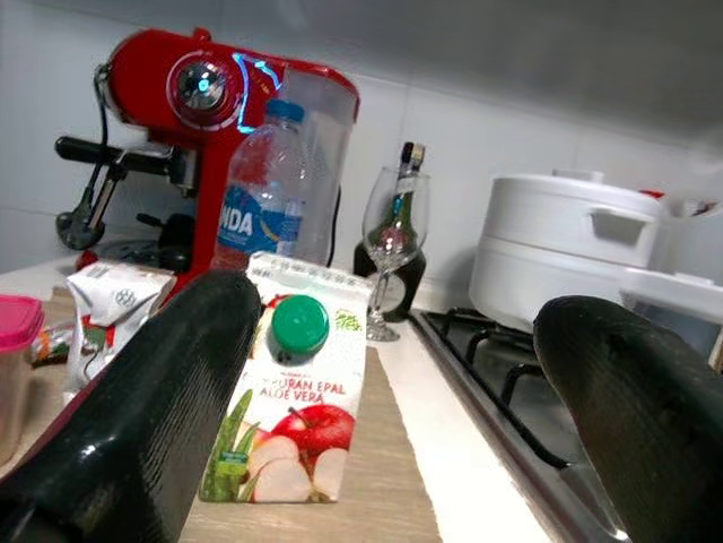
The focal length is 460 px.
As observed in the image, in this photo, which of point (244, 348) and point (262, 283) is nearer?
point (244, 348)

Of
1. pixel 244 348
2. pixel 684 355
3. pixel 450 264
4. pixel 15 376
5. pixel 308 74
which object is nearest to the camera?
pixel 684 355

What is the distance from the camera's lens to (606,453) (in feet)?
0.254

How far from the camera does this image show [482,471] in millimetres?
293

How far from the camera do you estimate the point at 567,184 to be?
48.2 cm

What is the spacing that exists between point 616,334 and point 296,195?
0.969ft

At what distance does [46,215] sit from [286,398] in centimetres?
61.2

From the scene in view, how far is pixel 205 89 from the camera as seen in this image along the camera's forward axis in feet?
1.438

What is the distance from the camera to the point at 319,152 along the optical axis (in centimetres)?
48.8

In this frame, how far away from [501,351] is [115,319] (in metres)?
0.432

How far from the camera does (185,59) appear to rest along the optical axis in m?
0.437

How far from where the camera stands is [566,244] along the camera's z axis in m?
0.482

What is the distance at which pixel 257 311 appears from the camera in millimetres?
99

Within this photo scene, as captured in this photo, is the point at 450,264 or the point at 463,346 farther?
the point at 450,264

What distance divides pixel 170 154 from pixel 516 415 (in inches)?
17.72

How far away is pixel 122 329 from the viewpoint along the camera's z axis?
0.203 metres

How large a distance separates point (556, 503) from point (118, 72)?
1.647 feet

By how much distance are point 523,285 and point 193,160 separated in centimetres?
39.7

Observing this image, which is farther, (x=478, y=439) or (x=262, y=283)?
(x=478, y=439)

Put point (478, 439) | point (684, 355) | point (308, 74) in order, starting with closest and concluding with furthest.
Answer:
1. point (684, 355)
2. point (478, 439)
3. point (308, 74)

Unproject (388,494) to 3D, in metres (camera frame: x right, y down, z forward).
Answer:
(0.014, 0.122, 0.245)

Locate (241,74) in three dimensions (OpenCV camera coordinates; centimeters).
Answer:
(-11.8, -18.9, 44.5)

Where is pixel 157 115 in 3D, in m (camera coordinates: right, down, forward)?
(-0.201, -0.149, 0.447)
